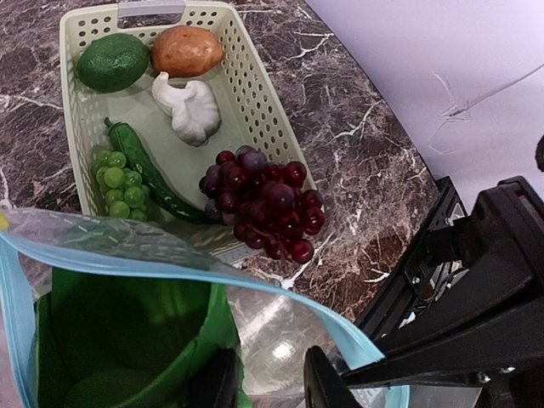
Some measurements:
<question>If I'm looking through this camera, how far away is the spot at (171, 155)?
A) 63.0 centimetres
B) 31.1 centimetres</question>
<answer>B) 31.1 centimetres</answer>
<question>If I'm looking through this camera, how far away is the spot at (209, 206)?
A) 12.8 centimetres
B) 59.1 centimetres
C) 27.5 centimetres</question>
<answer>C) 27.5 centimetres</answer>
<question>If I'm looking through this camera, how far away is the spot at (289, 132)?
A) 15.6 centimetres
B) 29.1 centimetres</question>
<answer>B) 29.1 centimetres</answer>
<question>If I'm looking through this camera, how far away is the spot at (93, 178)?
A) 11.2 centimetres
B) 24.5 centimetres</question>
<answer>B) 24.5 centimetres</answer>
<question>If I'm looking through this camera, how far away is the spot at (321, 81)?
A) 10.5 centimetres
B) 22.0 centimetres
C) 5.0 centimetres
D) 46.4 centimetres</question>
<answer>D) 46.4 centimetres</answer>
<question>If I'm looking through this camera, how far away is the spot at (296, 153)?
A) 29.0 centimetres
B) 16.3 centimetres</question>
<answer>A) 29.0 centimetres</answer>
